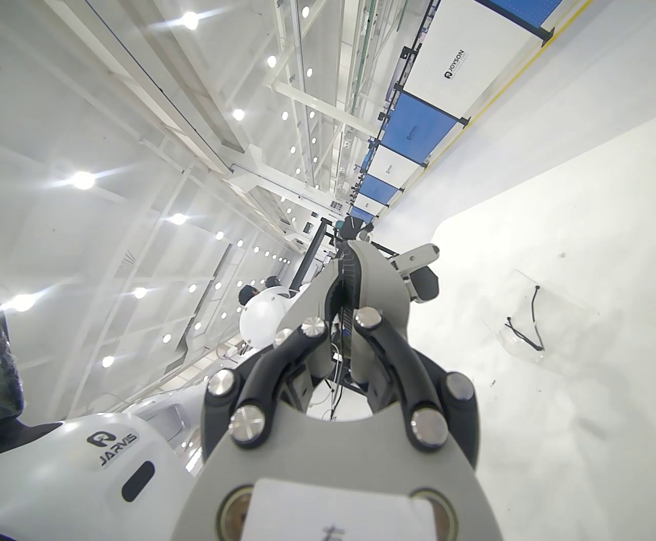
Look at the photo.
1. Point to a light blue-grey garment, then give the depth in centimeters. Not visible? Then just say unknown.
unknown
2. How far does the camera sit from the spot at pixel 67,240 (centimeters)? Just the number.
250.8
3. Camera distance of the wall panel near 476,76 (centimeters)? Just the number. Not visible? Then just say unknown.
271.3
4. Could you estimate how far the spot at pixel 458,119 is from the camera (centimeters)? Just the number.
315.7
